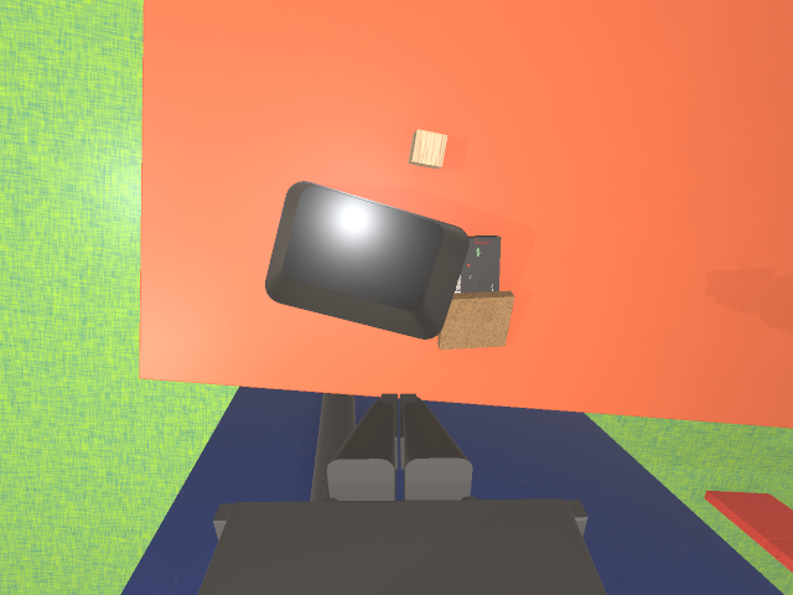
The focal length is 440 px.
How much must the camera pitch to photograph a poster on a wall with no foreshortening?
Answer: ~76 deg
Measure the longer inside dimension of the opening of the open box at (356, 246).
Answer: ~7.4 inches
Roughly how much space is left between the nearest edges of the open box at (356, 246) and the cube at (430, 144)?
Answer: ~2.2 inches
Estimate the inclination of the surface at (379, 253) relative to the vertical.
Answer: ~90 deg
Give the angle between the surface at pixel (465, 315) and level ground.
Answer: ~19 deg
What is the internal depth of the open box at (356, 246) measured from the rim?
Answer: ~4.6 inches
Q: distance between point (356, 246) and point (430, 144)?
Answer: ~6.0 inches
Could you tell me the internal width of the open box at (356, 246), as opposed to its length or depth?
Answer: ~4.8 inches
